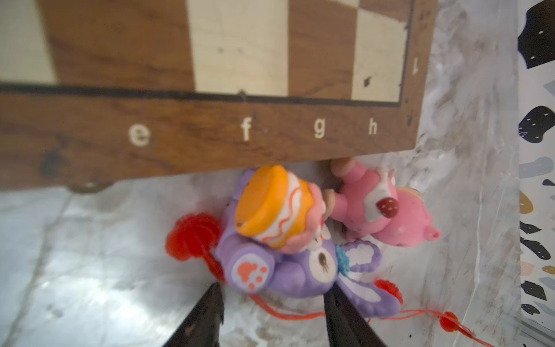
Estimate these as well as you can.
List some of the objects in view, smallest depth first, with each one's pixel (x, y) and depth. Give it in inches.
wooden chess board: [95, 91]; 1.7 in
purple rabbit figurine: [250, 266]; 2.6 in
red string: [179, 249]; 3.0 in
pink bear figurine: [368, 201]; 3.6 in

